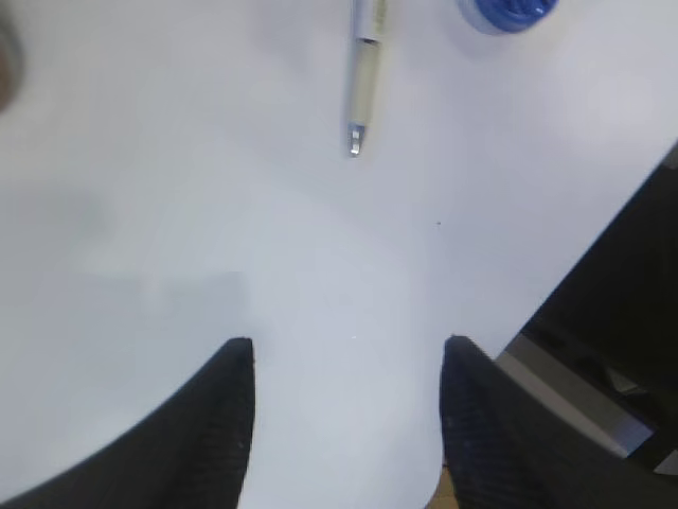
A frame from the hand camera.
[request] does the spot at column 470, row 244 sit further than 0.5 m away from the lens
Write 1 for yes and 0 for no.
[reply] 0
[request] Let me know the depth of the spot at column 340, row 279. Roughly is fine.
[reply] 0.28 m.
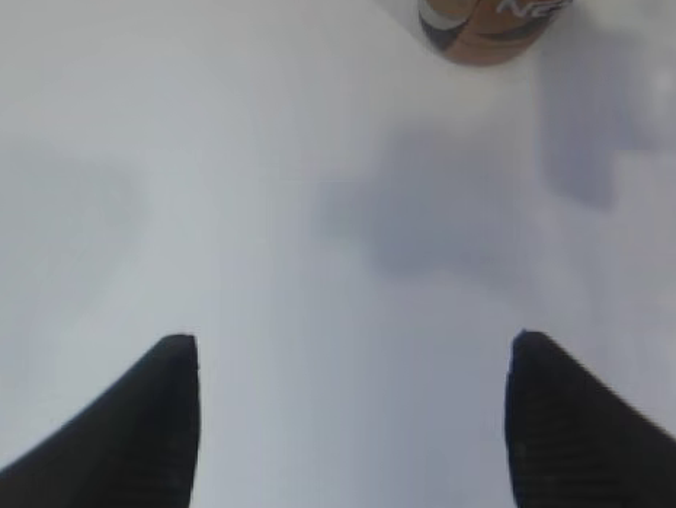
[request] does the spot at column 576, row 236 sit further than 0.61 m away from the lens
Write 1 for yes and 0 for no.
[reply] 0
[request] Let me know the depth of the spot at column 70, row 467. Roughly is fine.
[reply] 0.08 m.
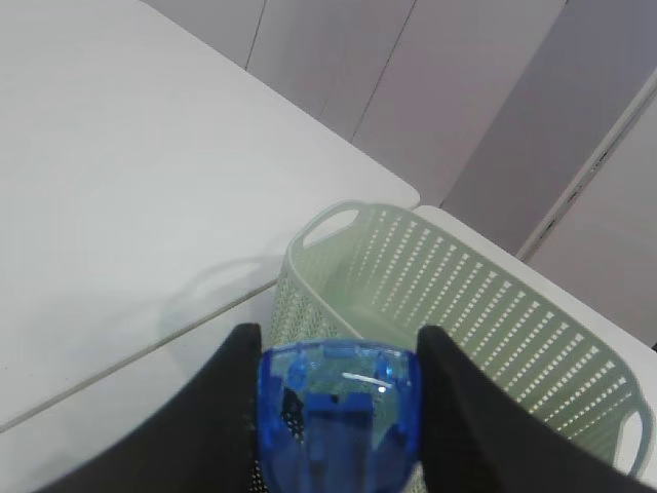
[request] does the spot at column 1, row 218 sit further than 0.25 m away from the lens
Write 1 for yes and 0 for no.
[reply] 1
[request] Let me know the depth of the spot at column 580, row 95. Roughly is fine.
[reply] 1.27 m.
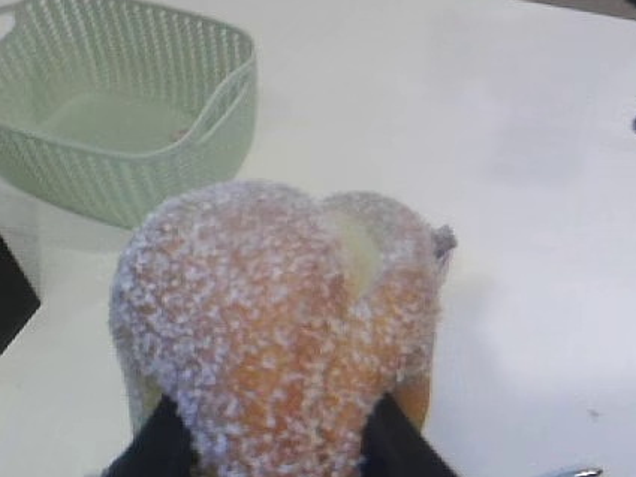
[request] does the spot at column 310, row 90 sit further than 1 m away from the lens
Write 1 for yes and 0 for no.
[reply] 0
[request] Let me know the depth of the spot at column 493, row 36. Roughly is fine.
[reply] 0.65 m.
